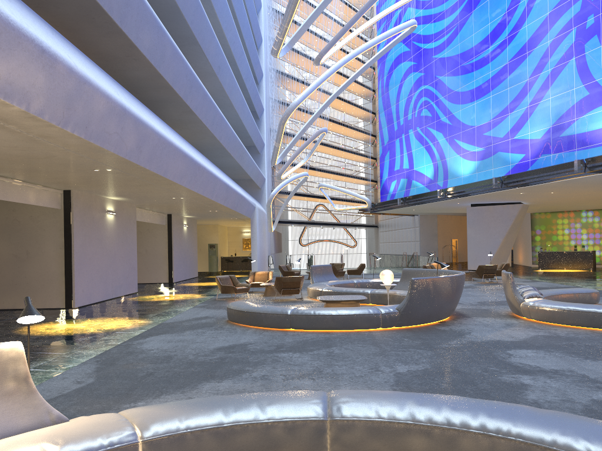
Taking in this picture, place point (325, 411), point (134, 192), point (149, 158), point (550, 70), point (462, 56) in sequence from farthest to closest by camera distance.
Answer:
point (462, 56), point (550, 70), point (134, 192), point (149, 158), point (325, 411)

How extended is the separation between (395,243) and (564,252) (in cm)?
2251

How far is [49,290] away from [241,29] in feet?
63.9

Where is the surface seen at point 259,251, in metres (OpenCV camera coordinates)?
(-2.58, 0.52, 32.49)

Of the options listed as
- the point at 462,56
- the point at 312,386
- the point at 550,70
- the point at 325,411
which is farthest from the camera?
the point at 462,56

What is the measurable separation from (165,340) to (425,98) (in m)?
28.8

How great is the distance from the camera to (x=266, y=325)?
10.3m

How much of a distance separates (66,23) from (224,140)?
10364 millimetres

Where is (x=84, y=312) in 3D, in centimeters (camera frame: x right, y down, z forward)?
(-582, 187, 1400)

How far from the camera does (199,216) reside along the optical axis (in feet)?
93.4

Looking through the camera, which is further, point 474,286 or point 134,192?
point 474,286

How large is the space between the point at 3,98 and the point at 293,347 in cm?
532

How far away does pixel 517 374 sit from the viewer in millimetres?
6408

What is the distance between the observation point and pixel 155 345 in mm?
8918

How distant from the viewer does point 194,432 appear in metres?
3.68

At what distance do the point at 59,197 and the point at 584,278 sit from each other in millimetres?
21232

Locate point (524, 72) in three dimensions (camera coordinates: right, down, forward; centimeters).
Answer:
(1064, -815, 2485)

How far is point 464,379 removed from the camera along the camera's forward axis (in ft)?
20.5

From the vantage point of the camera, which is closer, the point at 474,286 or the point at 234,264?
the point at 474,286

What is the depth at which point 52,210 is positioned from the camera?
15.1 m

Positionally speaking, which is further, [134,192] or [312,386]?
[134,192]

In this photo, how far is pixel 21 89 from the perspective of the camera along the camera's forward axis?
6.46 metres

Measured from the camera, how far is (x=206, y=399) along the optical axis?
416 cm
